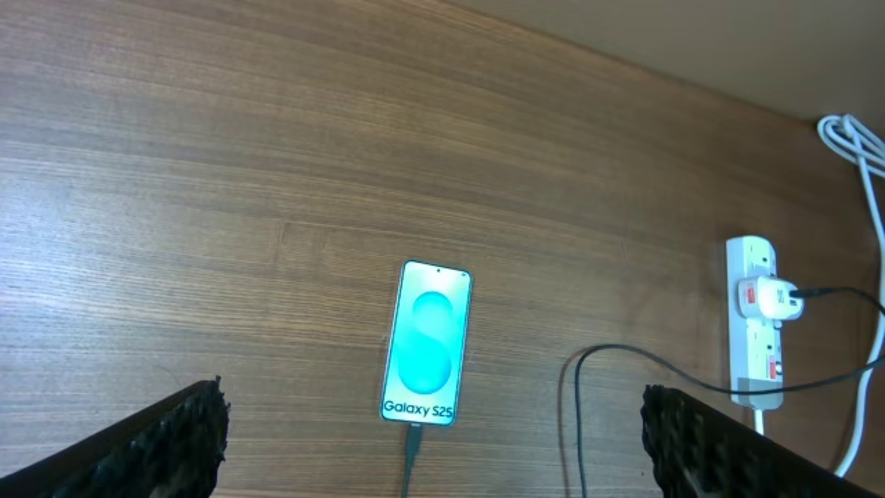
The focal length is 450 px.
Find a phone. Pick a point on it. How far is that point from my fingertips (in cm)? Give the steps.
Where the fingertips would meet: pixel (438, 408), depth ≈ 9.5 cm
Phone: pixel (429, 334), depth ≈ 42.3 cm
Forward = object depth − fingertip depth = 42.3 − 9.5 = 32.8 cm
Right of the fingertips ≈ -1.2 cm
Down from the fingertips ≈ 4.5 cm
Total distance = √(forward² + right² + down²) = √(32.8² + (-1.2)² + 4.5²) = 33.1 cm
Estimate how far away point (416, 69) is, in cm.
48.3
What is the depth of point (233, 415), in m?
0.366
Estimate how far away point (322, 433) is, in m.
0.384
